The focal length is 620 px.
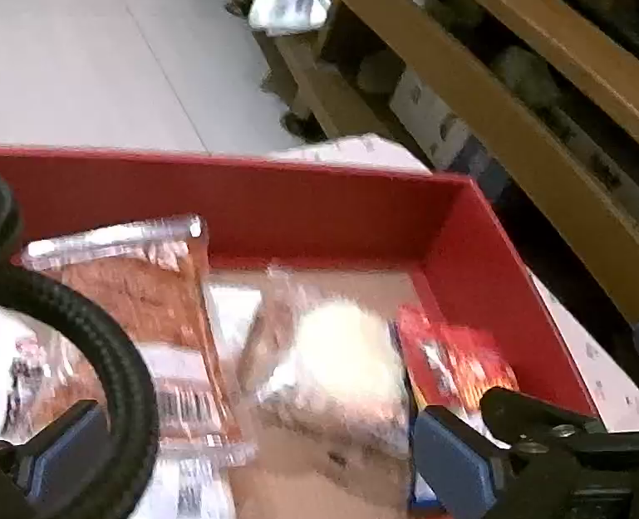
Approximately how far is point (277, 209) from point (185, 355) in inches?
4.08

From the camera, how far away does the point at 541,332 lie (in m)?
0.284

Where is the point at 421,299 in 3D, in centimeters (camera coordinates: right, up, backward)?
(5.9, -2.3, -35.7)

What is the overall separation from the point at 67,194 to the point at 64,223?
1.7cm

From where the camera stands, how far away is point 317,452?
250mm

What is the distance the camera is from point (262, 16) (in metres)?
0.884

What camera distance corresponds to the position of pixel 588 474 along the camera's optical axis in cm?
9.1

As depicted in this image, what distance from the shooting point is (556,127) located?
1.755 feet

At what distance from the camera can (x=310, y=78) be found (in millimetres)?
820

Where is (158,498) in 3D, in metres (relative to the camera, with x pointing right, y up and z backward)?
(-0.057, -0.086, -0.206)

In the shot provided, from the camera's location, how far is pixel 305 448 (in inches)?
9.83

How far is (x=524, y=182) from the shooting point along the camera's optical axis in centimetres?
52.7

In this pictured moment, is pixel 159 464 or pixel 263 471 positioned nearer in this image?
pixel 159 464

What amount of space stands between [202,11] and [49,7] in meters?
0.302

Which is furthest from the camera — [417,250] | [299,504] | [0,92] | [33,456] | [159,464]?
[0,92]

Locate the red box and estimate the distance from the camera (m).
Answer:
[484,261], 0.323 m

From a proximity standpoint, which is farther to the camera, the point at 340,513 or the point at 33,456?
the point at 340,513

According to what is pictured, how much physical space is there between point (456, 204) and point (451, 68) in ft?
0.973
